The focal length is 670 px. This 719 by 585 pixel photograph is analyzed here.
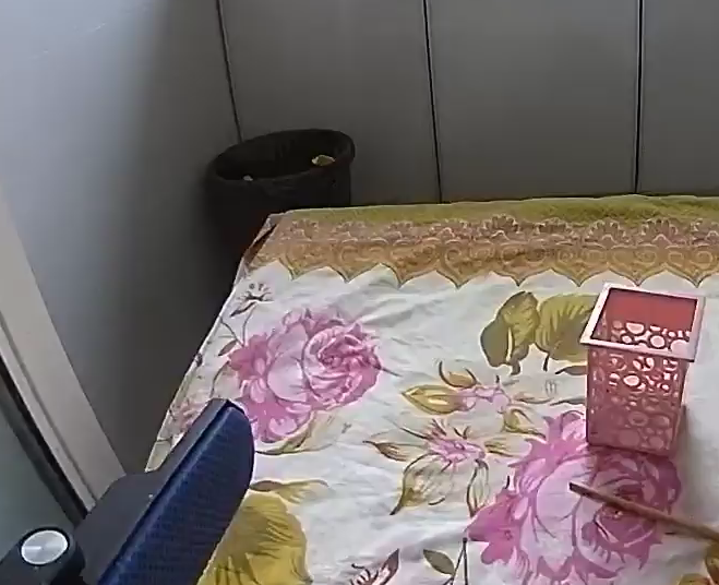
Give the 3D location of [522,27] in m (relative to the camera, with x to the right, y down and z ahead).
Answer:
(0.283, -0.480, 1.128)

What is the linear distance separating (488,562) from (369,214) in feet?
1.660

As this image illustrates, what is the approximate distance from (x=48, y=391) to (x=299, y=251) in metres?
0.345

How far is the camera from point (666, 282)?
627 millimetres

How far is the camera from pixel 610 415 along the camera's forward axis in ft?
1.483

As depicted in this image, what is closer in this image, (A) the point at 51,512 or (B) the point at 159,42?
(A) the point at 51,512

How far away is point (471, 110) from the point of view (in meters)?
1.228

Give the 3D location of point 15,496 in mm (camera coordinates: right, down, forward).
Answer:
(-289, 167, 483)

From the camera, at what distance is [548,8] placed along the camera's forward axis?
109.9 centimetres

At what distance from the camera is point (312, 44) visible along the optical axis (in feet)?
3.944

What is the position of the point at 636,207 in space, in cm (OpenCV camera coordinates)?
(32.8, -9.9, 74.8)

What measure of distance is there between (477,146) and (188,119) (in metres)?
0.552

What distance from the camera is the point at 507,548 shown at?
414 millimetres

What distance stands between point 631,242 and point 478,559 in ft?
1.403

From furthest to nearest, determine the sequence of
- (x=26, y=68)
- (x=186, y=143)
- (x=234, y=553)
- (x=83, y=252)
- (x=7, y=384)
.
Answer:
(x=186, y=143), (x=83, y=252), (x=26, y=68), (x=7, y=384), (x=234, y=553)

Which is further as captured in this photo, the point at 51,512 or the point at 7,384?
the point at 51,512

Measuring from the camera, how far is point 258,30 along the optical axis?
1199 millimetres

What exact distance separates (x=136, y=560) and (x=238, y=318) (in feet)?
1.974

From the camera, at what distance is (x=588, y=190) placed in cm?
128.5

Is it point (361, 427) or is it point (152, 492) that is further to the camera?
point (361, 427)

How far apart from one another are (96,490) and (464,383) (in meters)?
0.350

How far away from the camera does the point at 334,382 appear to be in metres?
0.585

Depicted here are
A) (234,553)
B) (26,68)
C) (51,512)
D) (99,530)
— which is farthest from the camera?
(26,68)
